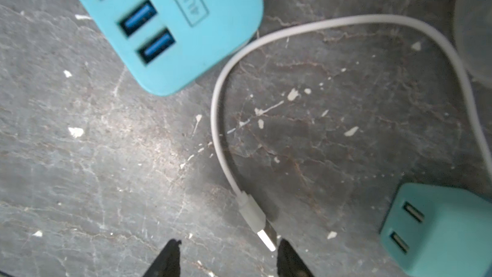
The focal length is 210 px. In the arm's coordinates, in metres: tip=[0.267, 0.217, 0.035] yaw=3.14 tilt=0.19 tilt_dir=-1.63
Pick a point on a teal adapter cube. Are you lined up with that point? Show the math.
Teal adapter cube: pixel (443, 234)
Spot straight below the gripper: (231, 211)
Offset right in the image ≈ 0.097 m
Offset up in the image ≈ 0.007 m (as if seen from straight overhead; perspective puts the point's pixel below the landing spot)
Image right, in the arm's axes = (cos(yaw), sin(yaw)) = (cos(3.14), sin(3.14)) = (-1.000, 0.002)
Image up, in the arm's axes = (-sin(yaw), cos(yaw)) = (-0.002, -1.000)
Move = offset right · image right + offset up · image up = 0.097 · (-1.000, 0.002) + 0.007 · (-0.002, -1.000) = (-0.097, -0.007) m
Target = tip + move = (0.267, 0.217) + (-0.097, -0.007) = (0.170, 0.210) m
Length of the move = √((-0.097)² + (-0.007)²) = 0.097 m
Lined up (within 0.02 m)? 0.097 ≥ 0.02, so no
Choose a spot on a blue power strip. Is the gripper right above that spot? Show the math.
Blue power strip: pixel (170, 11)
Spot straight below the gripper: (231, 211)
Offset right in the image ≈ -0.020 m
Offset up in the image ≈ 0.091 m
Image right, in the arm's axes = (cos(yaw), sin(yaw)) = (cos(3.14), sin(3.14)) = (-1.000, 0.002)
Image up, in the arm's axes = (-sin(yaw), cos(yaw)) = (-0.002, -1.000)
Move = offset right · image right + offset up · image up = -0.020 · (-1.000, 0.002) + 0.091 · (-0.002, -1.000) = (0.020, -0.091) m
Target = tip + move = (0.267, 0.217) + (0.020, -0.091) = (0.287, 0.126) m
Length of the move = √(0.020² + (-0.091)²) = 0.093 m
Lined up (within 0.02 m)? 0.093 ≥ 0.02, so no
